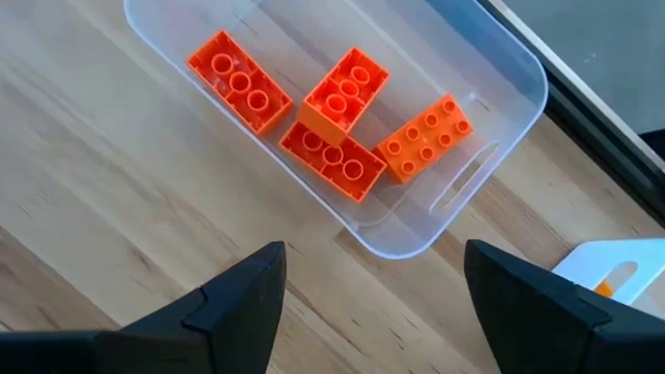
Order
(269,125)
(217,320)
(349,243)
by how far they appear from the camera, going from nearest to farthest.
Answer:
(217,320)
(269,125)
(349,243)

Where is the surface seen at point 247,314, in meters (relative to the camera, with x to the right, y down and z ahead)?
(-0.018, 0.027, 0.075)

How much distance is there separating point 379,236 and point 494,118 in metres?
0.13

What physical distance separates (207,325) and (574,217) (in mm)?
307

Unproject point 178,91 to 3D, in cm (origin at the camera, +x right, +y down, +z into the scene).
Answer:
(-10.9, -6.8, 26.0)

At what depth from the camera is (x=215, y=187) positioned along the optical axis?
256mm

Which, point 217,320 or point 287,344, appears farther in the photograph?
point 287,344

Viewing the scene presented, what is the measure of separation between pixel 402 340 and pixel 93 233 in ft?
0.74

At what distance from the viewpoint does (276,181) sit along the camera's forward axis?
0.26 m

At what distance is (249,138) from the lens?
26.1 cm

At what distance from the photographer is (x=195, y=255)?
0.822 ft

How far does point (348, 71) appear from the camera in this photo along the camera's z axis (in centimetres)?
24.7

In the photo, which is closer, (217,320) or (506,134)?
(217,320)

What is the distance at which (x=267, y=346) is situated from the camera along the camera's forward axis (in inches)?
3.52

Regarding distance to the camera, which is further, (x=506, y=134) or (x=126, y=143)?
(x=506, y=134)

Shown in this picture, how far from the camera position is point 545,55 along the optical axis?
0.27m

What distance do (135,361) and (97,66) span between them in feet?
0.91

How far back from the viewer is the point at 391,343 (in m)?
0.26

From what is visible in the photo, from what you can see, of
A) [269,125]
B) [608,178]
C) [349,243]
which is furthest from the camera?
[608,178]

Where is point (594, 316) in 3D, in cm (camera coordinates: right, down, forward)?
(4.5, 2.2, 6.0)

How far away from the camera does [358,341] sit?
0.839 feet

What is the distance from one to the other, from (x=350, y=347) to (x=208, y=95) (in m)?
0.21

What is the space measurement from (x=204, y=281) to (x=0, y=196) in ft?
0.47
